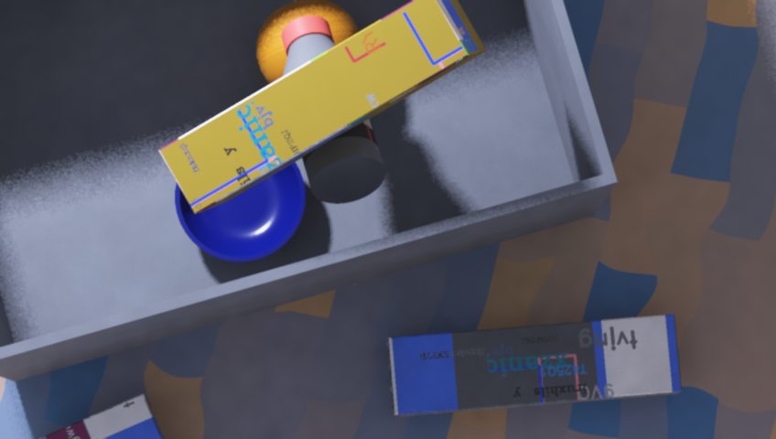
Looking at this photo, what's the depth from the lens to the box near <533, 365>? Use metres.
1.60

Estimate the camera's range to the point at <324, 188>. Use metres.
1.51

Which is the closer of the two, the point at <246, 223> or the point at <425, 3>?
point at <425, 3>

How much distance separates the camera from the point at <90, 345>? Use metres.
1.54

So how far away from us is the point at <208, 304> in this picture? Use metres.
1.50

